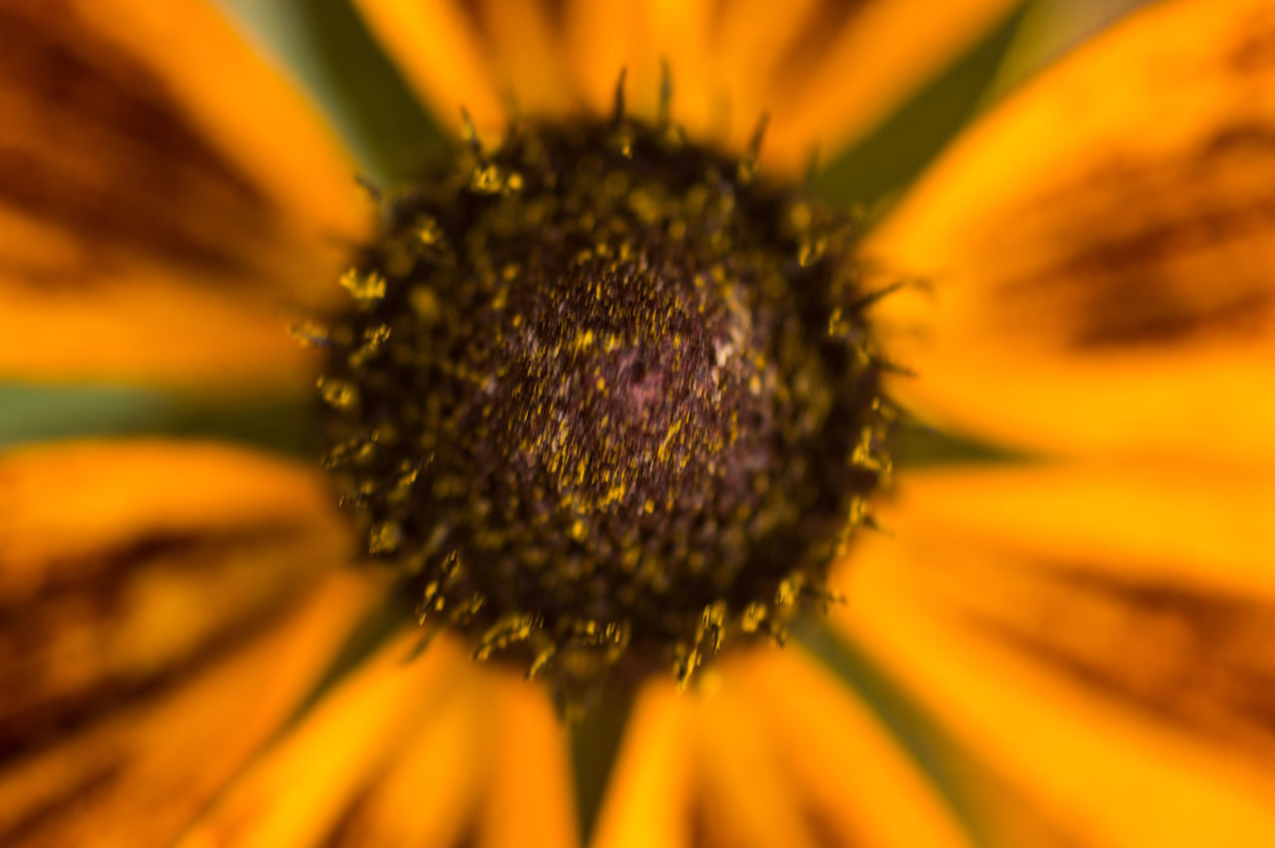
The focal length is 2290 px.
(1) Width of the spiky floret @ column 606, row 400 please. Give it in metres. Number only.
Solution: 0.017
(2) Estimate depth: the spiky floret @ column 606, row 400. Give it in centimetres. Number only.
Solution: 6.2
